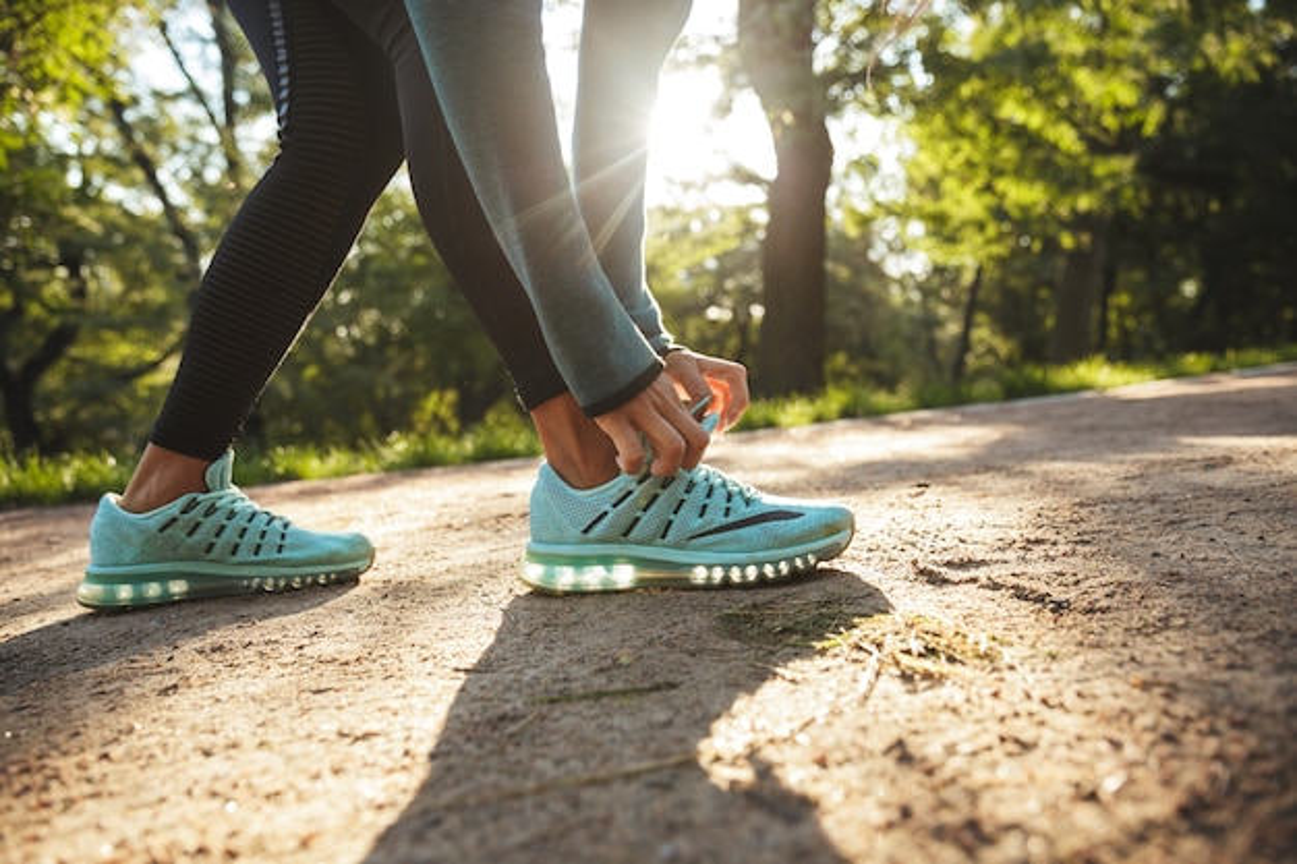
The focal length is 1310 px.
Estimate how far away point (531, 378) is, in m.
1.041
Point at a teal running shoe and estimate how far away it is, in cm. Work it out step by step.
Location: (672, 535)
Endpoints: (531, 535), (854, 527)
Span in pixels = sqrt((854 - 531)**2 + (535 - 527)**2) = 323 px
Real span ~ 25.9 cm
Depth = focal length * real span / span in pixels = 1310 * 25.9 / 323 = 105.0 cm
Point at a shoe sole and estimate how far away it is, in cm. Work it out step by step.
Location: (666, 566)
Endpoints: (521, 574), (840, 554)
Span in pixels = sqrt((840 - 521)**2 + (574 - 554)**2) = 320 px
Real span ~ 25.6 cm
Depth = focal length * real span / span in pixels = 1310 * 25.6 / 320 = 104.8 cm
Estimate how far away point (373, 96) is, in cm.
114.8
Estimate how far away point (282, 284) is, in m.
1.132
